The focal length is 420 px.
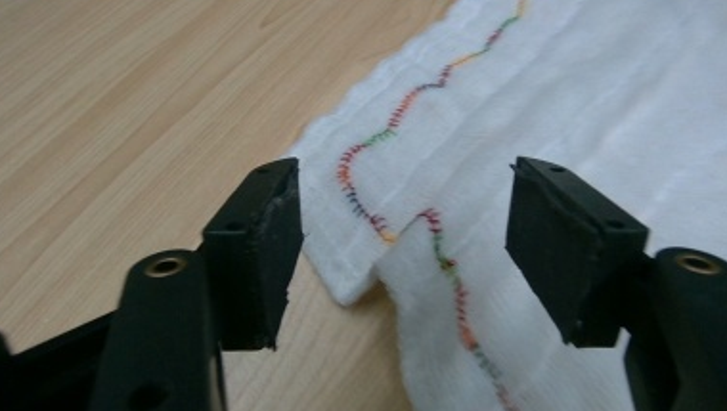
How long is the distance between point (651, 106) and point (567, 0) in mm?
73

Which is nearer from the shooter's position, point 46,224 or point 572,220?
point 572,220

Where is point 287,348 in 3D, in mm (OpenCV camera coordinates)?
(-25, 48, 139)

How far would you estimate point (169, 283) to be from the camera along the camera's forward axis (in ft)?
0.225

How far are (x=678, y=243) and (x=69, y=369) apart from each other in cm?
16.9

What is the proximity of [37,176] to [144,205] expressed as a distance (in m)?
0.059

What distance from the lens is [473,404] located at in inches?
4.88

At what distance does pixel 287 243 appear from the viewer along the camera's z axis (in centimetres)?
9.4

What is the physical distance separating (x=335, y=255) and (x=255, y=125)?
75mm

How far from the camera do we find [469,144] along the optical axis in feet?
0.551

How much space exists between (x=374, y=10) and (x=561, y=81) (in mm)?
101

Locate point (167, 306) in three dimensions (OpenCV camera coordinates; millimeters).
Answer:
(-30, 15, 64)

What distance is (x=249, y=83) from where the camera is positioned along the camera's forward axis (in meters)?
0.200

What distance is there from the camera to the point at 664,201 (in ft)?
0.472

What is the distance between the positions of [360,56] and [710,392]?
183 mm

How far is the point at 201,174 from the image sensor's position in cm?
17.8

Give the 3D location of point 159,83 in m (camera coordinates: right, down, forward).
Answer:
(-0.101, -0.061, 0.208)

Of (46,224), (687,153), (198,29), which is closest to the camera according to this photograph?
(687,153)

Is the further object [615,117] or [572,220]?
[615,117]

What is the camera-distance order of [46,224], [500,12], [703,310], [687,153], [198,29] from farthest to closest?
1. [198,29]
2. [500,12]
3. [46,224]
4. [687,153]
5. [703,310]

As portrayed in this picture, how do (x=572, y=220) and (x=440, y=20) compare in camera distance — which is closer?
(x=572, y=220)

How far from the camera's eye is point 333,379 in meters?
0.133

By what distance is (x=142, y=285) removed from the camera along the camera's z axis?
6.8 cm
